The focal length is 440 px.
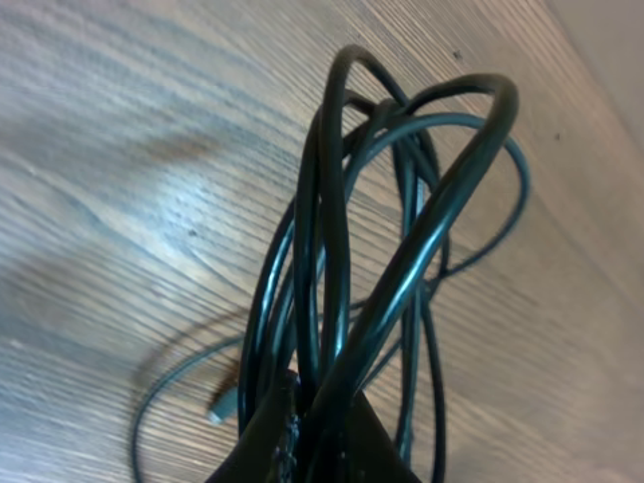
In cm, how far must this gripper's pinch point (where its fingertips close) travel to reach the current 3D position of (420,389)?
30.4

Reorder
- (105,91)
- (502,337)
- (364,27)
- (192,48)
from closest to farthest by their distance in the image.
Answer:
(105,91) < (192,48) < (364,27) < (502,337)

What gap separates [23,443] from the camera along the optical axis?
0.226 m

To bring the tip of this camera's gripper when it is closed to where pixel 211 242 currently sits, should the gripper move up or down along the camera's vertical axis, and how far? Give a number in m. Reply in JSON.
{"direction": "up", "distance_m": 0.033}

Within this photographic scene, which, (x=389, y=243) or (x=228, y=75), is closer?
(x=228, y=75)

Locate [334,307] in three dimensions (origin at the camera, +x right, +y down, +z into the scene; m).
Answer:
(0.003, 0.013, 0.087)

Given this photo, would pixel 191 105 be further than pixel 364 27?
No

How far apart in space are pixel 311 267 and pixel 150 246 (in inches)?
7.32

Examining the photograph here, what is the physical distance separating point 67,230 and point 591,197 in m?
0.516

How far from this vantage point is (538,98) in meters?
0.430

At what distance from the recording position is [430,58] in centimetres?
35.1

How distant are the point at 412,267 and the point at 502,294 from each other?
0.382 metres

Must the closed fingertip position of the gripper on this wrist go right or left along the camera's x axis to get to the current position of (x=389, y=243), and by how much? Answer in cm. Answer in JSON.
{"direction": "right", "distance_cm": 5.4}

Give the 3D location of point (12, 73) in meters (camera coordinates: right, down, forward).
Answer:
(-0.152, -0.083, 0.213)

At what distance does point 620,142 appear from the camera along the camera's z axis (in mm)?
518

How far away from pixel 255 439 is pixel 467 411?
394 mm

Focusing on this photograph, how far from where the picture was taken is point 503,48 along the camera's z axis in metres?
0.398

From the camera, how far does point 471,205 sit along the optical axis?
38.9cm

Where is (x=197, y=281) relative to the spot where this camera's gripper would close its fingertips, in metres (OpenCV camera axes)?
(-0.075, -0.010, 0.172)

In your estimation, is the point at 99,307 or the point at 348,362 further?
the point at 99,307

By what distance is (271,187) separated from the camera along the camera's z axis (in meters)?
0.288

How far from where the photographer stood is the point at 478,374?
411 millimetres

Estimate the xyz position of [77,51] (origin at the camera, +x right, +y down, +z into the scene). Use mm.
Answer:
(-127, -99, 226)

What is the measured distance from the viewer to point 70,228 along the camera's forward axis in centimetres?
23.0

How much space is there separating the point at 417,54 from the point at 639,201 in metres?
0.405

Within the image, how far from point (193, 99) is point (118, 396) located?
0.177 m

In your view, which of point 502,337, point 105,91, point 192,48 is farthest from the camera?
point 502,337
